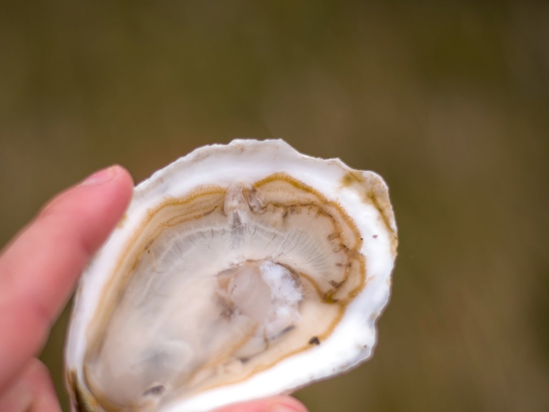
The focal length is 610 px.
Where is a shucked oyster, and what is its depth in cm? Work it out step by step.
Location: (227, 288)
Edges: (72, 397), (381, 180)
Apparent size = √((381 - 72)² + (397 - 180)²) = 378 px
Real size ≈ 8.8 cm
Depth = focal length · real size / apparent size = 610 · 8.8 / 378 = 14.2 cm
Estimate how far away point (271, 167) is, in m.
0.141
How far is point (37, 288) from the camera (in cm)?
11.5
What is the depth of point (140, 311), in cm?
14.2
